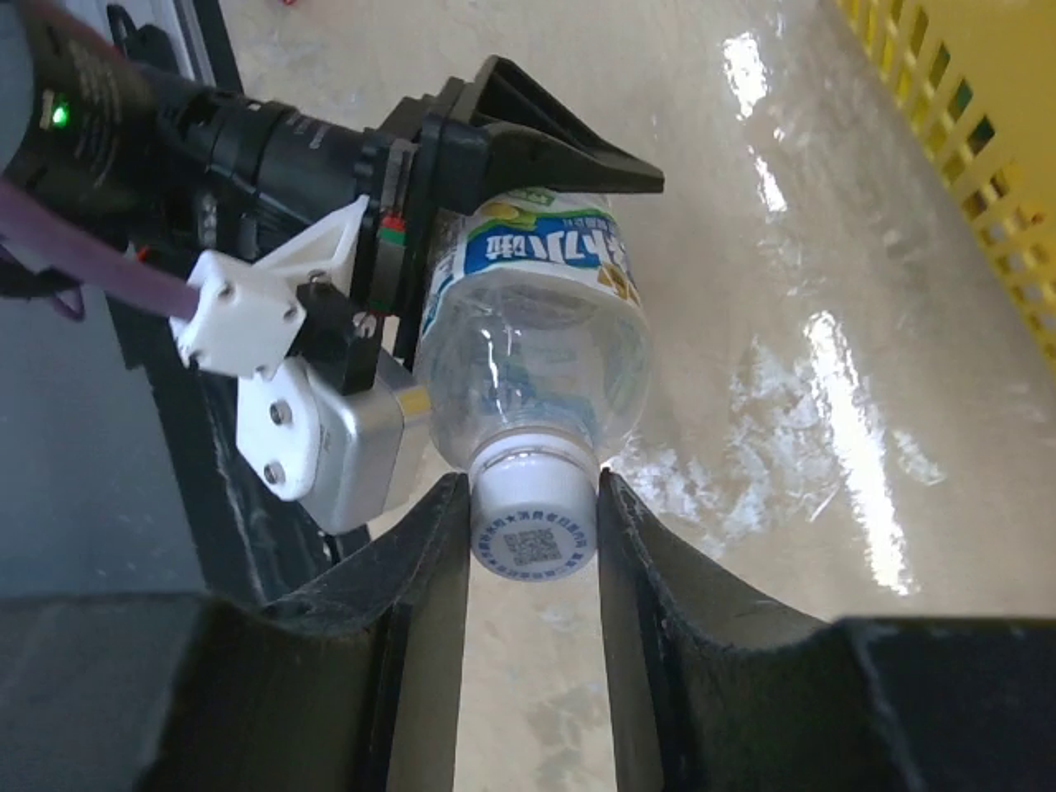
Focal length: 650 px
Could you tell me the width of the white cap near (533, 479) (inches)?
1.0 inches
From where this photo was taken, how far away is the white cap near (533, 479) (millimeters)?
135 millimeters
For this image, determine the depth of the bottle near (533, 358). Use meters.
0.163 meters
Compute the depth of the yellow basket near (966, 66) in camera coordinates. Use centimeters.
20.6 centimeters
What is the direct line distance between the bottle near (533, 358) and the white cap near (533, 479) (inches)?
1.5 inches
